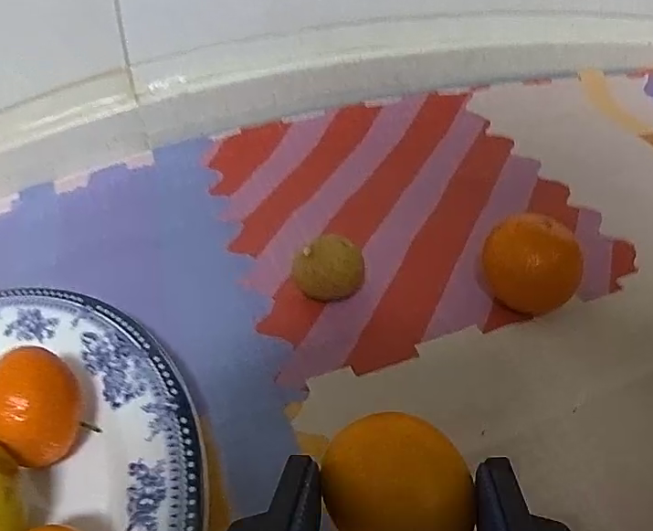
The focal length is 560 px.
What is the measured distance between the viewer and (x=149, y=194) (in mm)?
303

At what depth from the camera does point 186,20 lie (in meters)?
0.30

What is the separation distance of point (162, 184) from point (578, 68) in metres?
0.31

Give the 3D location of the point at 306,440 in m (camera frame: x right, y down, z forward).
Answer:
(-0.008, 0.059, 0.183)

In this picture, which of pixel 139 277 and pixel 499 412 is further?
pixel 139 277

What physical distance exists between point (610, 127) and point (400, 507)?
1.117ft

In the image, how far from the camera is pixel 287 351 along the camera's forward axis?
0.707ft

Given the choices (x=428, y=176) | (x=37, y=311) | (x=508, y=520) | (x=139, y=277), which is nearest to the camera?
(x=508, y=520)

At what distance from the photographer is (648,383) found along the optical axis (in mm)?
189

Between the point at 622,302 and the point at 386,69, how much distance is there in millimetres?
210

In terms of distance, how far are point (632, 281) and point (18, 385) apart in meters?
0.26

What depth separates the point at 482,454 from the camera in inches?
6.86

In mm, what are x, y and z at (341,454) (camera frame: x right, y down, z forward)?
(3, 41, 118)

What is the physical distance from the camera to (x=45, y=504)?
0.17 metres

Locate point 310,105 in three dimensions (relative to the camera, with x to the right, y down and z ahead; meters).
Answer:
(-0.012, -0.101, 0.344)

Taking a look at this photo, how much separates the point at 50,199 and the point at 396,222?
7.93 inches

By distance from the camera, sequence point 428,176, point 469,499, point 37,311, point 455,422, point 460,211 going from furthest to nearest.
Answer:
point 428,176, point 460,211, point 37,311, point 455,422, point 469,499

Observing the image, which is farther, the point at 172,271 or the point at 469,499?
the point at 172,271

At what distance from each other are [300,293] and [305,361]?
0.121 ft

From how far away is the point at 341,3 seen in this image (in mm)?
324

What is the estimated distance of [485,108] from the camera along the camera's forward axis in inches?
14.17

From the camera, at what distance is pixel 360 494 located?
0.363 ft
